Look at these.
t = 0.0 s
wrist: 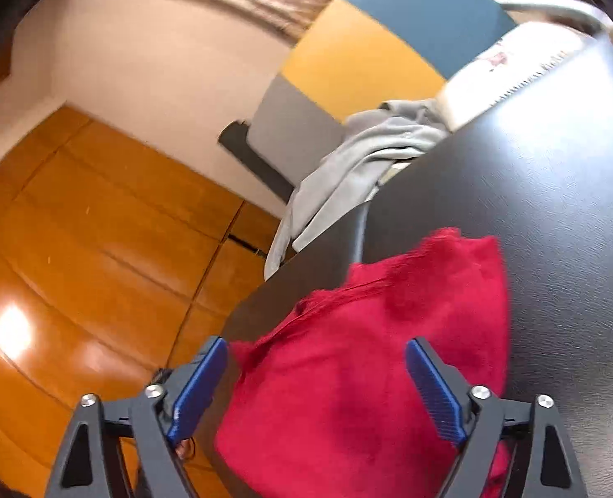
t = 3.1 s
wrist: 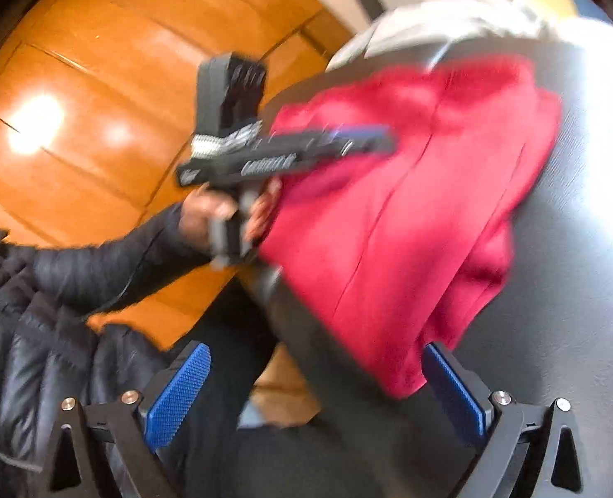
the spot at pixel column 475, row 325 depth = 12.2 cm
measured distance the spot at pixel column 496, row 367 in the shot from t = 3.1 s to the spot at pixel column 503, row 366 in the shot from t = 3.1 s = 0.4 cm
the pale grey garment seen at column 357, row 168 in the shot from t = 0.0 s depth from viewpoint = 68.6 cm
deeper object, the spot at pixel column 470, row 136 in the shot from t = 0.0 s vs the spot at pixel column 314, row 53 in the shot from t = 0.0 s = the spot at pixel column 314, row 53 in the shot from t = 0.0 s
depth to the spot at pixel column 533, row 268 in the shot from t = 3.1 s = 10.7 cm
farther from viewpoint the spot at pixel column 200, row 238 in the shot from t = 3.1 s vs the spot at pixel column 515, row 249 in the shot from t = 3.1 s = the spot at pixel column 200, row 238 in the shot from t = 3.1 s
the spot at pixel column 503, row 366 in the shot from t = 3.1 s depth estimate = 9.7 cm
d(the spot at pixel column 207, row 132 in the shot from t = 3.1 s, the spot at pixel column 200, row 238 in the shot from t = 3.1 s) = 12.0 cm
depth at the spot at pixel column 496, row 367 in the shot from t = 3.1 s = 10.0 cm
